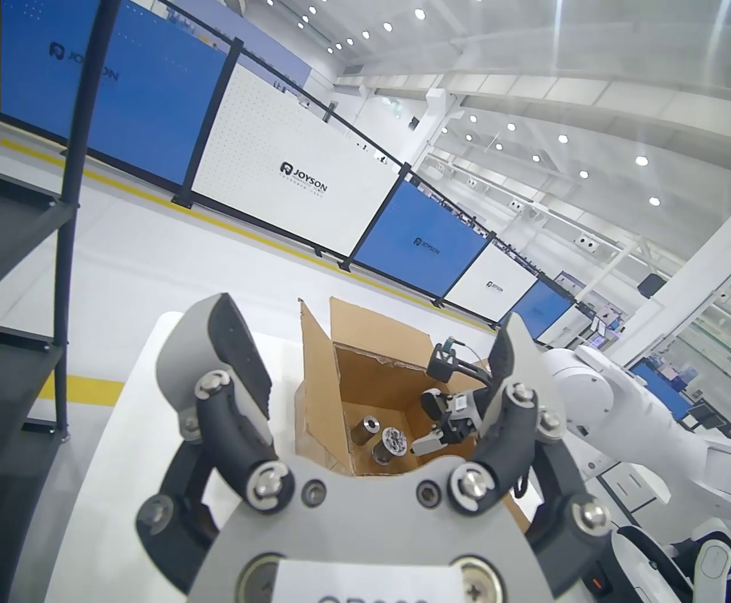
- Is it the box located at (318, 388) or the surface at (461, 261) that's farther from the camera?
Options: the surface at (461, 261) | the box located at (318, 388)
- the surface at (461, 261)
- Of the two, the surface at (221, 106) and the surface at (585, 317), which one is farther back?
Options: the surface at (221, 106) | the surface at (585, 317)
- the surface at (585, 317)
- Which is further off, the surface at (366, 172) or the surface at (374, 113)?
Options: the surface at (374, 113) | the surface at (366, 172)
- the surface at (374, 113)
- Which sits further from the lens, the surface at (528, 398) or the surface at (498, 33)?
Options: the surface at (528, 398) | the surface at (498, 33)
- the surface at (498, 33)
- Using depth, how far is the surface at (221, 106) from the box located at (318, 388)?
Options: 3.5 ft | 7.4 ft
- 7.4 ft
